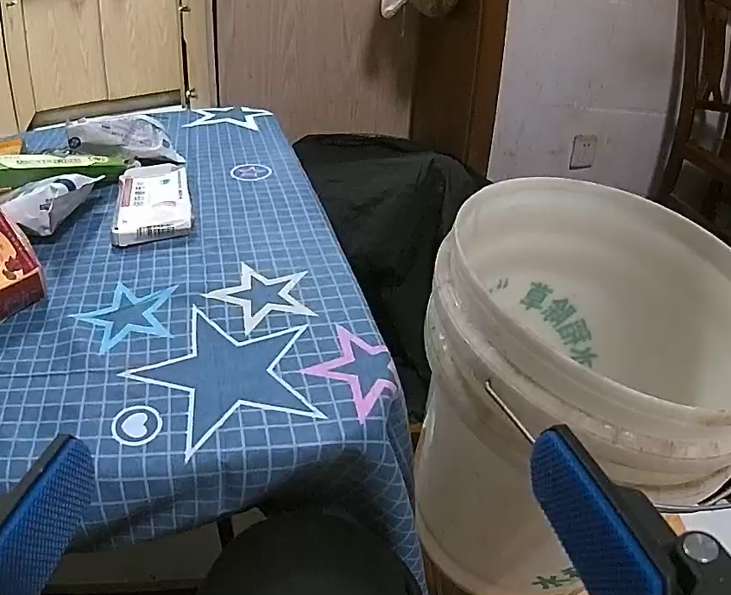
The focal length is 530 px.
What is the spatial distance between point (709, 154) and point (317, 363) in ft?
4.633

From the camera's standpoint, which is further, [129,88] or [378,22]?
[129,88]

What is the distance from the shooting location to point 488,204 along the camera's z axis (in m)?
0.367

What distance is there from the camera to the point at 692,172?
138.0cm

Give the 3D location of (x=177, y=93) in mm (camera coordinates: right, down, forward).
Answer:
(-944, -1045, 2434)

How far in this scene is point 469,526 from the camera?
1.049 feet

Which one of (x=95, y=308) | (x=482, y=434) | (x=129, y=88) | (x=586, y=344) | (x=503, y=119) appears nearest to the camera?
(x=482, y=434)

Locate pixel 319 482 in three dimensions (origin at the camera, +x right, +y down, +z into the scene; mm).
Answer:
(-23, 98, 268)

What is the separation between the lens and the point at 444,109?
3.931ft

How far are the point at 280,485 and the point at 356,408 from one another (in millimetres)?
57

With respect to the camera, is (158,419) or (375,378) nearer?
(158,419)

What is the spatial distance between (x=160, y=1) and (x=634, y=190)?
221.2 cm

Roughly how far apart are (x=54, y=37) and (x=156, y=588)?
251.8 cm

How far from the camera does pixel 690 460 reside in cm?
20.5

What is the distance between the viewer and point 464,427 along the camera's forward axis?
28.6 cm

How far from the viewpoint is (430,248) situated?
0.957 m

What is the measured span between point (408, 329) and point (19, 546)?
35.64 inches

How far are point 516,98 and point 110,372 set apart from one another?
107.2 cm

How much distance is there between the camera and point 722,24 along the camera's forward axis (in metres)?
1.135

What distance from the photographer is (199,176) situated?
0.493 m

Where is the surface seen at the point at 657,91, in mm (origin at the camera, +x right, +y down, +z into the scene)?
(836, -568, 1247)

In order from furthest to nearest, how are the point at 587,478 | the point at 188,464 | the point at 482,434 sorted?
the point at 482,434 → the point at 188,464 → the point at 587,478

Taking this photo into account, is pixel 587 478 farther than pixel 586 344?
No
